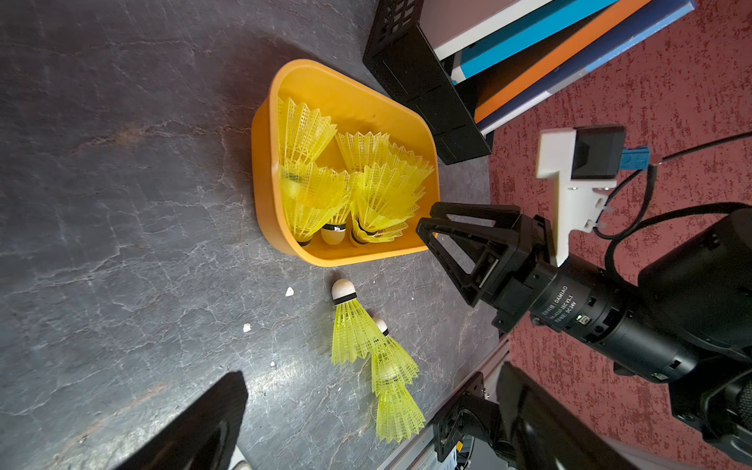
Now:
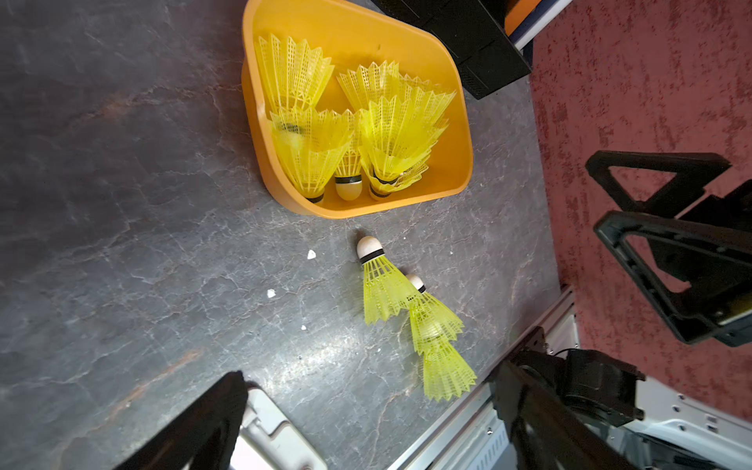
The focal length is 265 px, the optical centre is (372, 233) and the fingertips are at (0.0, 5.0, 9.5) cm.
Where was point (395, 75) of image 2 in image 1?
[386, 144]
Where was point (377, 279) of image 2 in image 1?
[347, 321]
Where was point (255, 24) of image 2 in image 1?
[280, 89]
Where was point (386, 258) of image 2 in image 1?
[357, 301]
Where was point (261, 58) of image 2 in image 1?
[277, 115]
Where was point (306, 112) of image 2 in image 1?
[307, 165]
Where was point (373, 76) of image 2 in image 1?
[367, 142]
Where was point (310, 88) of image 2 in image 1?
[314, 146]
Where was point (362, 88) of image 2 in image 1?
[356, 149]
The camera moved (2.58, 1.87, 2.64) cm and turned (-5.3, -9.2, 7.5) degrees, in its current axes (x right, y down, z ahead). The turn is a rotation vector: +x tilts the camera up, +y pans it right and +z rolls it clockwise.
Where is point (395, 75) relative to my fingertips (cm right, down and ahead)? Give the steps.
Match in image 1: (386, 144)
Lens distortion: small, but non-square pixels can throw off triangulation
Estimated depth ≈ 26.0 cm
Right of the camera ≈ 2.3 cm
Down from the camera ≈ -14.5 cm
Offset = (right, down, depth) − fingertips = (2.3, -14.5, 26.0) − (0.0, 5.0, 9.5) = (2.3, -19.5, 16.5) cm
Between the fingers? no
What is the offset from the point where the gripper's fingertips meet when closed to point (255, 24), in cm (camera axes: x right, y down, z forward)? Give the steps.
Match in image 1: (280, 89)
Lens distortion: small
Corrected for the turn = (280, 89) rotated by (5.3, 9.2, -7.5) degrees = (303, 74)
Parallax in y = 74 − 24 = 50 px
Pixels from centre = 74 − 233 = -159 px
Depth = (focal length × move down − pixels from centre × move ahead) / parallax = (265 × 1.87 − (-159) × 2.64) / 50 = (495.55 − (-419.76)) / 50 = 915.31 / 50 = 18.3 cm
Right of the camera ≈ -8.1 cm
Down from the camera ≈ -13.6 cm
Offset = (right, down, depth) − fingertips = (-8.1, -13.6, 18.3) − (0.0, 5.0, 9.5) = (-8.1, -18.6, 8.8) cm
Between the fingers? no
